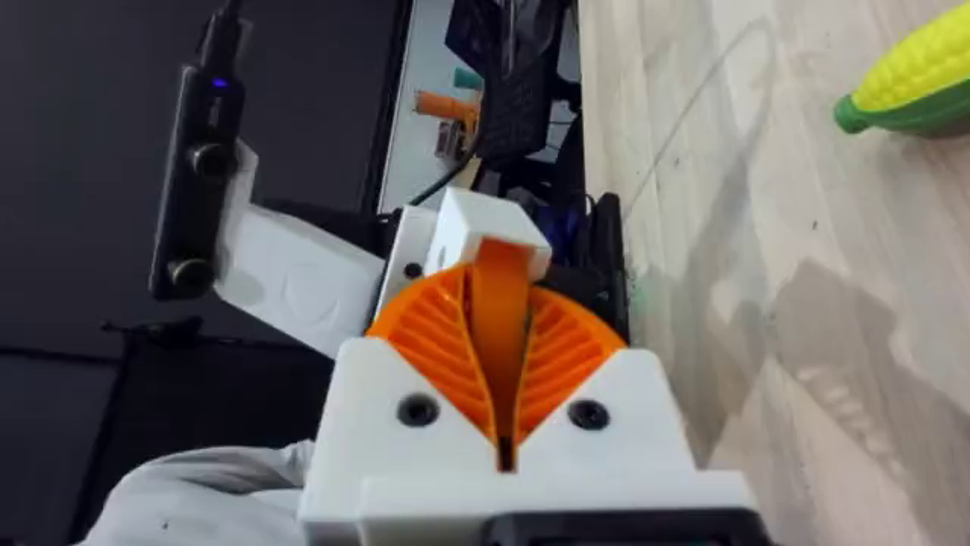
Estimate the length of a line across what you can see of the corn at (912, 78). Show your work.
Physical size: about 3.1 cm
Opposite edges: (895, 48), (940, 125)
Apparent size = sqrt((940 - 895)^2 + (125 - 48)^2) = 89 px
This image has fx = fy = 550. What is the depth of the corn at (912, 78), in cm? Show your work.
Distance = focal length * physical size / apparent size = 550 * 3.1 / 89 = 19.2 cm
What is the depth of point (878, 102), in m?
0.20
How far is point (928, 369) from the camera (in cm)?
19.6
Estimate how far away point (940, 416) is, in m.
0.19
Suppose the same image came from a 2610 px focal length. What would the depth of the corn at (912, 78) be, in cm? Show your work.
Distance = focal length * physical size / apparent size = 2610 * 3.1 / 89 = 90.9 cm
